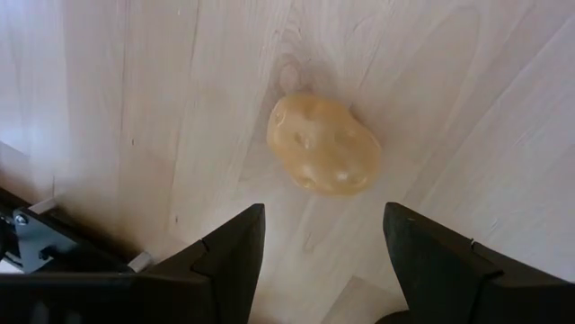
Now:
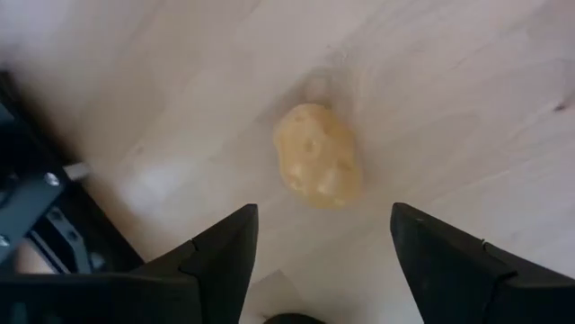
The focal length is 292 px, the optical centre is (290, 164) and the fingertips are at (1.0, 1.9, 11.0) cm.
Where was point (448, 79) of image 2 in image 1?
out of view
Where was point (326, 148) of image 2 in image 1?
[317, 133]
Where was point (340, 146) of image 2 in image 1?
[331, 123]
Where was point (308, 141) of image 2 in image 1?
[296, 135]
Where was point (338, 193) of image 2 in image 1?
[358, 172]
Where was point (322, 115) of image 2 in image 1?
[297, 103]
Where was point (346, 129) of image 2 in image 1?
[333, 102]
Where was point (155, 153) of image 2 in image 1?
[189, 216]
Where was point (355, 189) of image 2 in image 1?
[376, 159]
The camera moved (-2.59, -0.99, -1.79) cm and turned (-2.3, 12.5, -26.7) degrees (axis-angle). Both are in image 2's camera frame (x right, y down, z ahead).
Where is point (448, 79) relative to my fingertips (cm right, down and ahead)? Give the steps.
Same point in image 1: out of view, so can't triangulate
Depth by eye ≈ 14.5 cm
Right of the camera ≈ 8.0 cm
Down from the camera ≈ -4.3 cm
Offset = (right, down, depth) − fingertips = (8.0, -4.3, 14.5) − (1.0, 1.9, 11.0) = (7.0, -6.2, 3.5) cm
If I closed now, would that point be between the fingertips? no
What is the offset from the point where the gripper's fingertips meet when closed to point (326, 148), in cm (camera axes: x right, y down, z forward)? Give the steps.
Same point in image 1: (317, 133)
Lens distortion: small
With the camera's turn undone = (317, 133) rotated by (2.3, -12.5, 26.7) degrees = (269, 122)
Disparity in x = 269 − 326 = -57 px
Pixels from centre = 269 − 290 = -21 px
Depth = (focal length × move right − pixels from centre × move ahead) / disparity = (292 × (-2.59) − (-21) × (-1.79)) / (-57) = (-756.28 − 37.59) / (-57) = -793.87 / (-57) = 13.9 cm
Right of the camera = (x − centre x) × depth / focal length = (326 − 290) × 13.9 / 292 = 1.7 cm
Down from the camera = (y − centre y) × depth / focal length = (148 − 164) × 13.9 / 292 = -0.8 cm
Offset = (right, down, depth) − fingertips = (1.7, -0.8, 13.9) − (1.0, 1.9, 11.0) = (0.7, -2.7, 2.9) cm
If I closed now, would that point be between the fingertips? no
